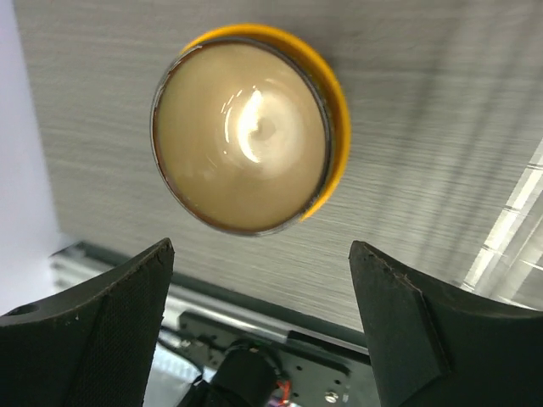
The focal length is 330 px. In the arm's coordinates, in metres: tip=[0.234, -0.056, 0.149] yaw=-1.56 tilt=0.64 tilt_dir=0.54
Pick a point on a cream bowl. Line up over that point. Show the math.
Cream bowl: at (242, 136)
Going straight down, the gripper lands at: (295, 210)
Offset right in the image: about -0.045 m
Offset up in the image: about 0.037 m
Image right, in the arm's axes = (cos(yaw), sin(yaw)) = (cos(-1.56), sin(-1.56)) = (0.011, -1.000)
Image up, in the arm's axes = (-sin(yaw), cos(yaw)) = (1.000, 0.011)
Move = offset right * image right + offset up * image up = -0.045 * (0.011, -1.000) + 0.037 * (1.000, 0.011) = (0.037, 0.045) m
Goal = tip + move = (0.234, -0.056) + (0.037, 0.045) = (0.271, -0.011) m
Distance to move = sqrt(0.037^2 + 0.045^2) = 0.058 m
Lined up already (within 0.02 m)? 0.058 >= 0.02, so no
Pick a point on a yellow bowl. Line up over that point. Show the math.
Yellow bowl: at (336, 102)
Going straight down, the gripper lands at: (295, 210)
Offset right in the image: about 0.018 m
Offset up in the image: about 0.060 m
Image right, in the arm's axes = (cos(yaw), sin(yaw)) = (cos(-1.56), sin(-1.56)) = (0.011, -1.000)
Image up, in the arm's axes = (-sin(yaw), cos(yaw)) = (1.000, 0.011)
Move = offset right * image right + offset up * image up = 0.018 * (0.011, -1.000) + 0.060 * (1.000, 0.011) = (0.060, -0.017) m
Goal = tip + move = (0.234, -0.056) + (0.060, -0.017) = (0.294, -0.073) m
Distance to move = sqrt(0.060^2 + (-0.017)^2) = 0.062 m
Lined up already (within 0.02 m)? 0.062 >= 0.02, so no
